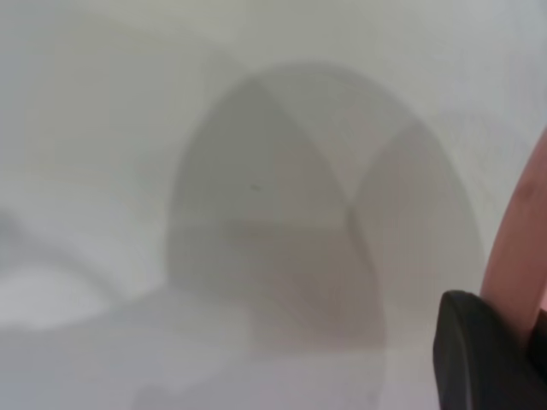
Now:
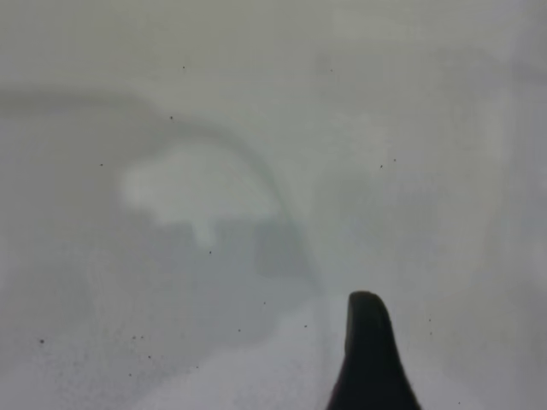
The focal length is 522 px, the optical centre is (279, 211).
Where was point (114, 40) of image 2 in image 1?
[142, 222]
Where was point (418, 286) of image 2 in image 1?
out of view
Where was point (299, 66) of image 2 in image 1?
[311, 272]
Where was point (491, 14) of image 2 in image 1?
[463, 247]
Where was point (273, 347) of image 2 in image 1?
out of view
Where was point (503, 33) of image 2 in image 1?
[472, 265]
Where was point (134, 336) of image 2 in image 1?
out of view
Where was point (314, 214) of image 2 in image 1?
out of view
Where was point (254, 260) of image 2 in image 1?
out of view
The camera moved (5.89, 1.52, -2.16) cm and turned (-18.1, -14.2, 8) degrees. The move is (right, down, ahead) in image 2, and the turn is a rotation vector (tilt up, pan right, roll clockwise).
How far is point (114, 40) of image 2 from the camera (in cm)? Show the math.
In image 1: (142, 222)
Lens distortion: small
With the camera's turn undone = (142, 222) rotated by (18.1, 14.2, -8) degrees = (263, 65)
Shift in x = 263 - 114 = 149 px
Pixels from centre = 263 - 279 = -16 px
Depth = (focal length * move right - pixels from centre * move ahead) / shift = (522 * 5.89 - (-16) * (-2.16)) / 149 = (3074.58 - 34.56) / 149 = 3040.02 / 149 = 20.4 cm
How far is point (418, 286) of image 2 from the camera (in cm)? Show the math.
In image 1: out of view, so can't triangulate
Depth by eye ≈ 27.5 cm
